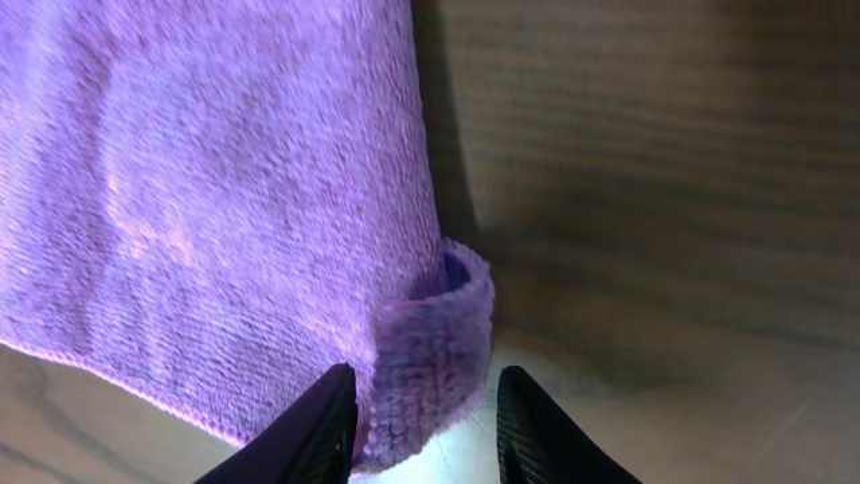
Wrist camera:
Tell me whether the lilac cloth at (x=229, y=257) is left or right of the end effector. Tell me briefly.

My answer: left.

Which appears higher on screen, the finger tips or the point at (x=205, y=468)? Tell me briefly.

The finger tips are higher in the image.

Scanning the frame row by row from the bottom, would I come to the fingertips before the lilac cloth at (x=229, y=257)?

Yes.

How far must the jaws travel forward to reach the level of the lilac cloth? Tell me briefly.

3.2 centimeters along the approach axis.

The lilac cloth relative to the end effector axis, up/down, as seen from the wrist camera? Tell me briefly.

Around 1.8 centimeters up, I think.

